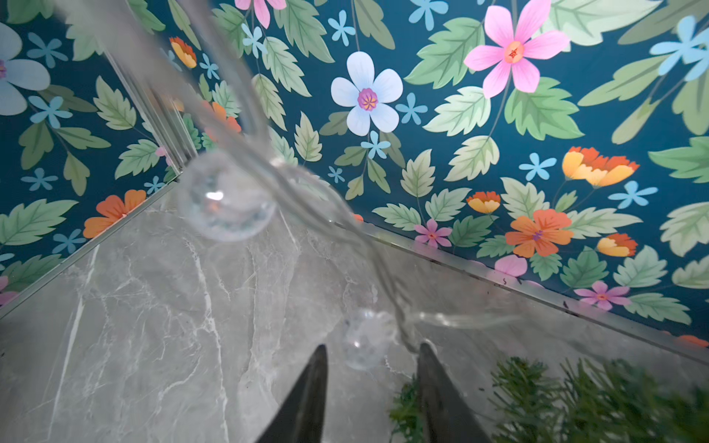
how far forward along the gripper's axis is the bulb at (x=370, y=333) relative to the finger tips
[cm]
approx. 15 cm
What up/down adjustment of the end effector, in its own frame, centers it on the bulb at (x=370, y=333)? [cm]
down 17 cm
